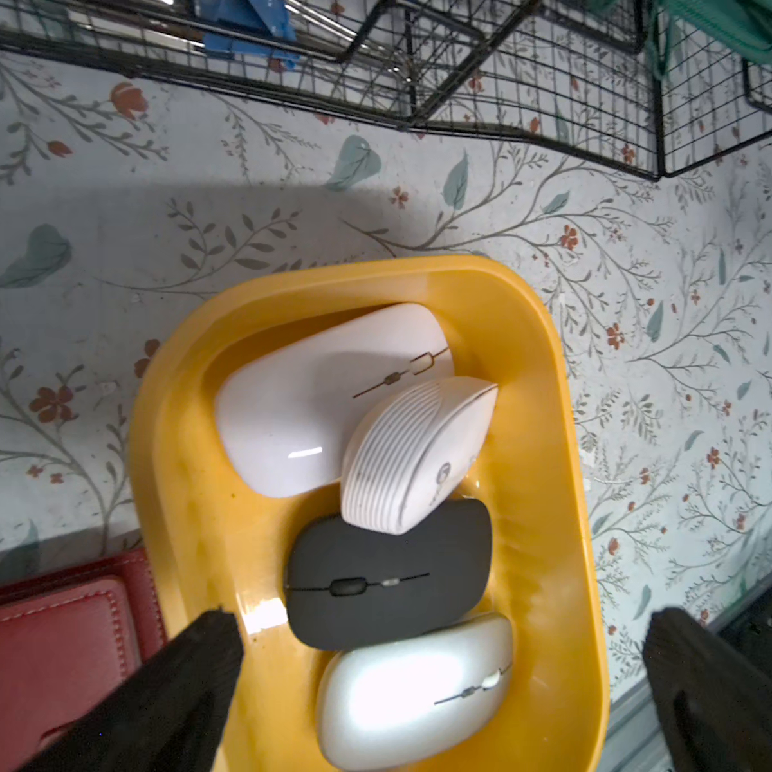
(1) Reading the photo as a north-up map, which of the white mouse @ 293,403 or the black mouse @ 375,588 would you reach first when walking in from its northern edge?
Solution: The white mouse
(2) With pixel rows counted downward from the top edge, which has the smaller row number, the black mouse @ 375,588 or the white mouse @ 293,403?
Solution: The white mouse
